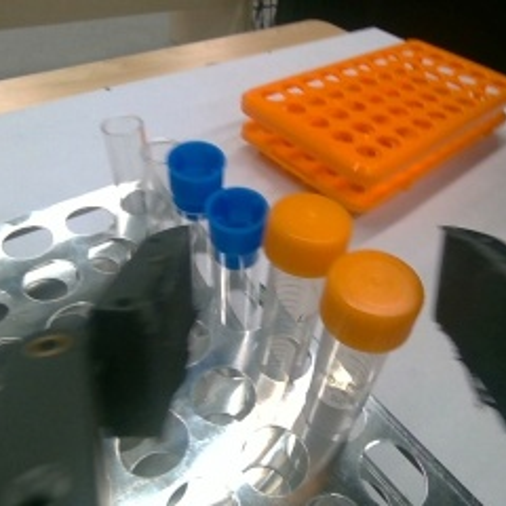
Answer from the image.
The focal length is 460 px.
Versus the blue cap at (197, 161), is the orange-capped tube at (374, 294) further right or further left in the image?
A) right B) left
A) right
pick one, left or right: which side of the blue cap at (197, 161) is the orange rack at (363, 121) on in the picture?
A) right B) left
A) right
The blue cap at (197, 161) is fixed. To meet it, should the orange rack at (363, 121) go farther from the camera or closer to the camera? Pick one of those two.
A) closer B) farther
A) closer
